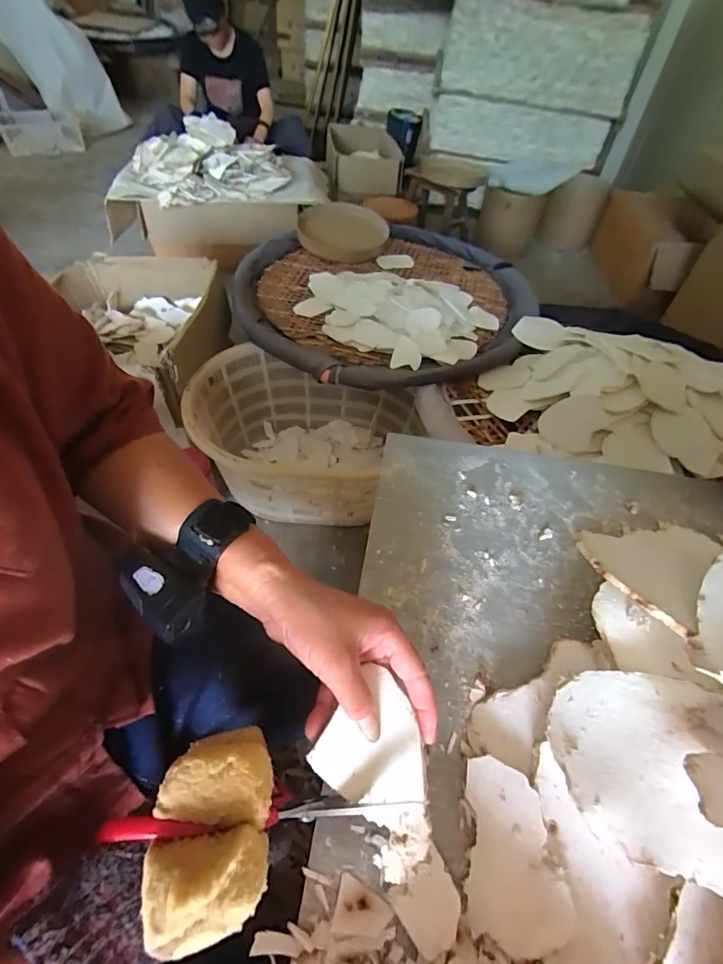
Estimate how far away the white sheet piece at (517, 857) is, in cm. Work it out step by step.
Opposite edges: (470, 758), (537, 960)
Actual size ≈ 13.6 cm
Apparent size = √((537 - 470)² + (960 - 758)²) = 213 px
Focal length ≈ 430 px
Distance from the camera = focal length × actual size / apparent size = 430 × 13.6 / 213 = 27.5 cm
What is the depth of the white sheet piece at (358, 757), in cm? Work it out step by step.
Opposite edges: (396, 681), (328, 787)
Actual size ≈ 8.2 cm
Apparent size = √((396 - 328)² + (787 - 681)²) = 126 px
Distance from the camera = focal length × actual size / apparent size = 430 × 8.2 / 126 = 28.0 cm
